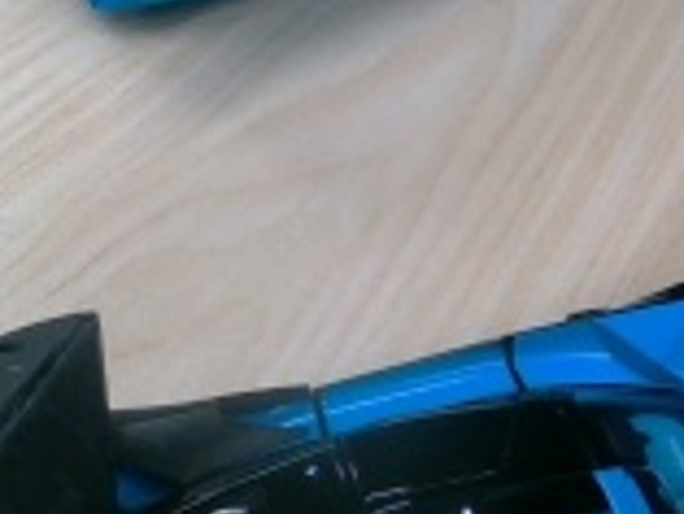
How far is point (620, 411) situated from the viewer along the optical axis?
0.11 meters

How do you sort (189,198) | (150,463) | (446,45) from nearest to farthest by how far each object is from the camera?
1. (150,463)
2. (189,198)
3. (446,45)

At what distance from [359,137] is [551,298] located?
0.05m

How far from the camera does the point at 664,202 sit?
167mm

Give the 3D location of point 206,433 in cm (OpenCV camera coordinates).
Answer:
(-1.4, 1.8, 9.7)

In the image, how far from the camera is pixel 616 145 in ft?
0.58

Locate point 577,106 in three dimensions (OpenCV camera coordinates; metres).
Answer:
(0.045, -0.029, 0.183)

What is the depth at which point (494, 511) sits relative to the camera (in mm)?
94

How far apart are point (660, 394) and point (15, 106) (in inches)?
5.01

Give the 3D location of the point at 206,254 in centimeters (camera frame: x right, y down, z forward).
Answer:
(-2.2, 0.0, 15.7)

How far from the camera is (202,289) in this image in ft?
0.50

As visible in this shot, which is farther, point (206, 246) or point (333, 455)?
point (206, 246)

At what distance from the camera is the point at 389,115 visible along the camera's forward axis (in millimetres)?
180

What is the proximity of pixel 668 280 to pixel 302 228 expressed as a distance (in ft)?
0.20

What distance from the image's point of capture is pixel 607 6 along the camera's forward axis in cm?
20.4

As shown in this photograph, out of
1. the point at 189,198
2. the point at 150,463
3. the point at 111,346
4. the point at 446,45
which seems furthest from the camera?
the point at 446,45

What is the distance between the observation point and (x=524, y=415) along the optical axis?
10.5 cm

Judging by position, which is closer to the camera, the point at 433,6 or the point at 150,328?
the point at 150,328

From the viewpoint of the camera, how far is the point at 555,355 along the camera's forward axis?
0.12 m

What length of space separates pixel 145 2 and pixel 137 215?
0.05 m

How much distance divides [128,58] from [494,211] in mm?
78

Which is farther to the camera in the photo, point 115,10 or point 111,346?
point 115,10
